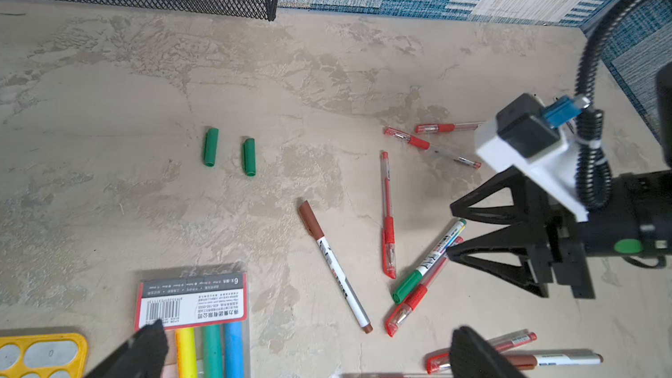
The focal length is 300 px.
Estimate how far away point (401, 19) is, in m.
0.526
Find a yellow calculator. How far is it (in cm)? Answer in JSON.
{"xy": [10, 375], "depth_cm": 22.1}
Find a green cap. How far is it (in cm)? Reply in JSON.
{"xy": [248, 143], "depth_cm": 34.8}
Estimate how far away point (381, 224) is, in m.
0.356
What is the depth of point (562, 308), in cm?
37.3
